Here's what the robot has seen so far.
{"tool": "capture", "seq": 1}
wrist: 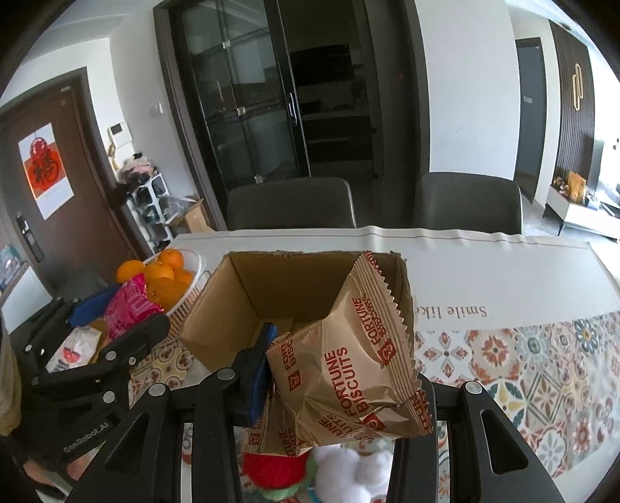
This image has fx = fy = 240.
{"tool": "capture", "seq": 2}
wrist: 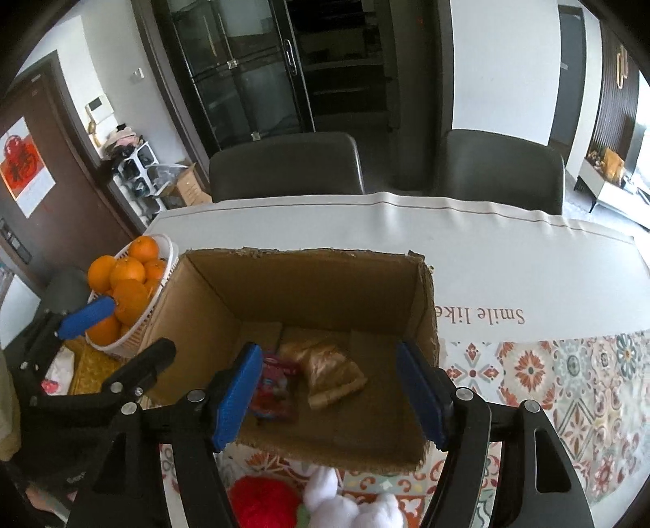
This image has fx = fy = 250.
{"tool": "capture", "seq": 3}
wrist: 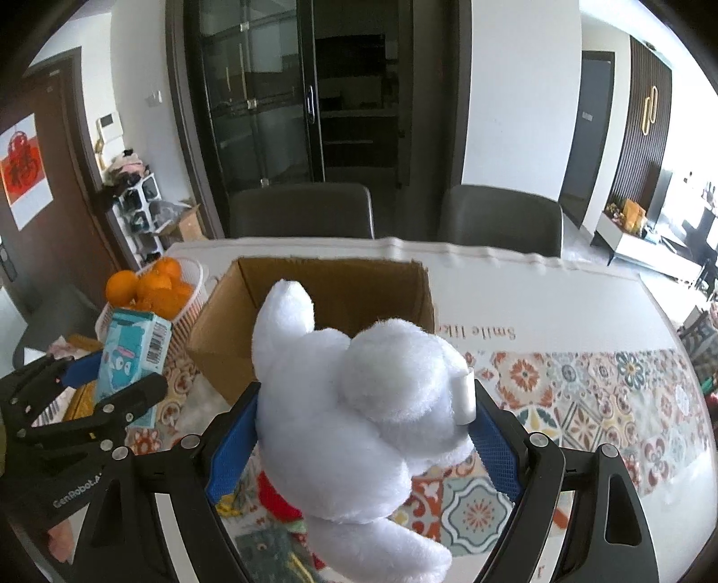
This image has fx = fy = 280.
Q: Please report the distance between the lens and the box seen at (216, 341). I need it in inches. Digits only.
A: 11
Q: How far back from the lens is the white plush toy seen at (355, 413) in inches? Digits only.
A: 3
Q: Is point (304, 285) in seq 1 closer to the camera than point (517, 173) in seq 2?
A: Yes.
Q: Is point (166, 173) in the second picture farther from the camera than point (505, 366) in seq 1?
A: Yes.
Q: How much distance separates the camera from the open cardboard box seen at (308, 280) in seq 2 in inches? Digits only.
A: 9
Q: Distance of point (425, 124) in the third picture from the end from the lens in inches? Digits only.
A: 39
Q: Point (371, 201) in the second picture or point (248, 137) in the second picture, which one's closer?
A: point (371, 201) in the second picture
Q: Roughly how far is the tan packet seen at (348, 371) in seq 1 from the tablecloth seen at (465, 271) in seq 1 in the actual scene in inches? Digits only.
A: 18
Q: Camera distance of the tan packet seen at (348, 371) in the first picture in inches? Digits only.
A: 3
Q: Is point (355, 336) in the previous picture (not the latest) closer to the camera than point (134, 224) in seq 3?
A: Yes.
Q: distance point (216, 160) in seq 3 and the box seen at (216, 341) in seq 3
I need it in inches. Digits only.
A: 63
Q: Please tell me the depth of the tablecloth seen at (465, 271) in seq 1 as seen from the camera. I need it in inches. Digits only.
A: 17
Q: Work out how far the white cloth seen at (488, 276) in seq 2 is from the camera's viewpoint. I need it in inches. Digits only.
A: 13
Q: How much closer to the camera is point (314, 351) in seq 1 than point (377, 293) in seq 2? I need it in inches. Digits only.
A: 6
